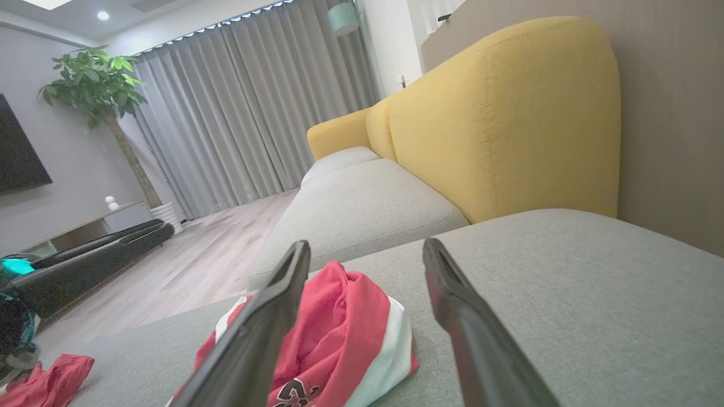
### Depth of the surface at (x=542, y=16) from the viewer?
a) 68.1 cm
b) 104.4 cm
a)

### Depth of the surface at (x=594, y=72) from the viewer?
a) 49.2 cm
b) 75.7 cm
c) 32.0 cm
a)

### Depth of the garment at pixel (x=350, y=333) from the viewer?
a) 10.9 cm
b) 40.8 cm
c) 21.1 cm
c)

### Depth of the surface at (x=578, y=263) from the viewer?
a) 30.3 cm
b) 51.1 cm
a)

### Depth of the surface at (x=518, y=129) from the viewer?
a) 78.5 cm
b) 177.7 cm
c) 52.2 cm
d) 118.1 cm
c)

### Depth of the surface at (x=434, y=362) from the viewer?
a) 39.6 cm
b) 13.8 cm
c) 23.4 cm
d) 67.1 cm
c)

